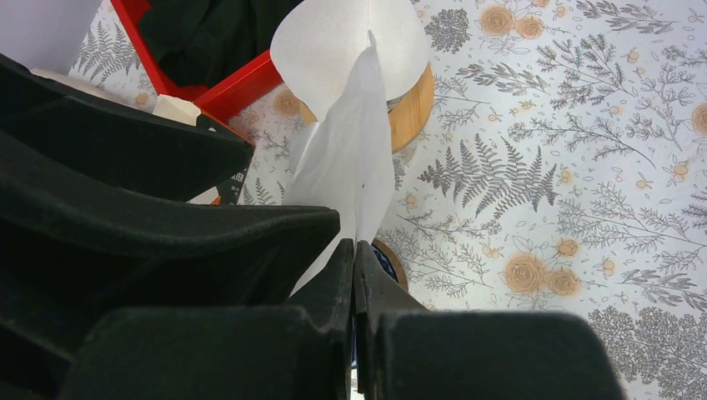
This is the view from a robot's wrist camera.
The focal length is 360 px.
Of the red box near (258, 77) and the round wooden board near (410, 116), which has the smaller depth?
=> The round wooden board
